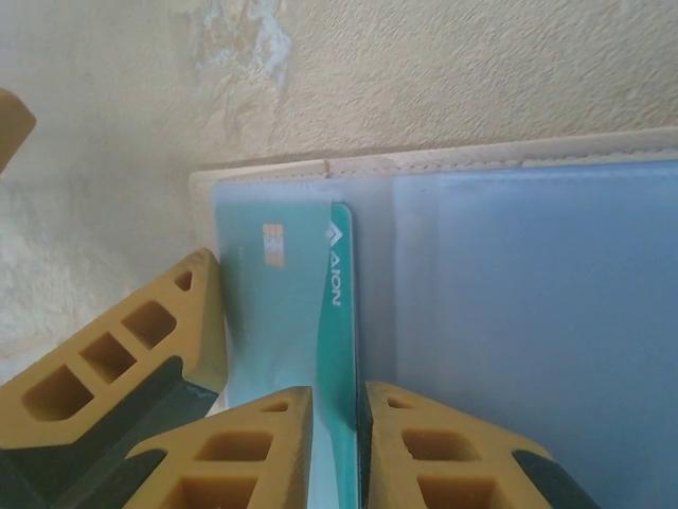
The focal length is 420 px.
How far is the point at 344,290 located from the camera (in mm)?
98

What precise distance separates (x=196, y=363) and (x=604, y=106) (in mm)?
94

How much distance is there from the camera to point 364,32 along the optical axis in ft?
0.286

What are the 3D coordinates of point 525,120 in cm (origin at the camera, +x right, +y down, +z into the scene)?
(3.3, -2.3, 7.1)

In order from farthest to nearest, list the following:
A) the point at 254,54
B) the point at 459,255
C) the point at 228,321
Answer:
1. the point at 228,321
2. the point at 254,54
3. the point at 459,255

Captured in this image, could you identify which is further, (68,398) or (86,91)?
(86,91)

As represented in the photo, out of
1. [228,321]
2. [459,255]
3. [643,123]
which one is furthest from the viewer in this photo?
[228,321]

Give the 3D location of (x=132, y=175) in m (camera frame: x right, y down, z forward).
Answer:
(-0.081, -0.030, 0.164)

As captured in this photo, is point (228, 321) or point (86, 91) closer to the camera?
point (228, 321)

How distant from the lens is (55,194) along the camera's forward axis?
0.734 ft

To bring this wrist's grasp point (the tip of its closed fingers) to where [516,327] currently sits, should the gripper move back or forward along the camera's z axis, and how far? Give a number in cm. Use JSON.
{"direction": "back", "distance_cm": 1.7}

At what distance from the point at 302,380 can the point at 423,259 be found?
0.167 ft

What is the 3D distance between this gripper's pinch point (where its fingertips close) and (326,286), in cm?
2.7

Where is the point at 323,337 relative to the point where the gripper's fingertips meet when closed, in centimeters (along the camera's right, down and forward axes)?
(-0.4, -1.2, 1.1)

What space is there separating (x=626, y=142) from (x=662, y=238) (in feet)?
0.050

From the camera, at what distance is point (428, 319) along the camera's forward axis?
0.292 feet

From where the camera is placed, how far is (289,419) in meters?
0.074

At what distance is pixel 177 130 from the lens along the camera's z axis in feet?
0.453

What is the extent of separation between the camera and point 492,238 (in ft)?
0.252

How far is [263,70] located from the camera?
108 mm

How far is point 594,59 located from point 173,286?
10.1 cm

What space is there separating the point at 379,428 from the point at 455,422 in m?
0.013

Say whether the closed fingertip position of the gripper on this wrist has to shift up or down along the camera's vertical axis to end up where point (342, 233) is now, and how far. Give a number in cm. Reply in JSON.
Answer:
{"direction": "up", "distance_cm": 3.8}

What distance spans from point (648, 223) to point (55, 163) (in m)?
0.249

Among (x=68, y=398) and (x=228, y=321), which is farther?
(x=228, y=321)

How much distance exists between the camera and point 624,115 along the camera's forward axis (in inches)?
2.46

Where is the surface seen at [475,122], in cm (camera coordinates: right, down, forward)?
(2.6, -2.4, 7.7)
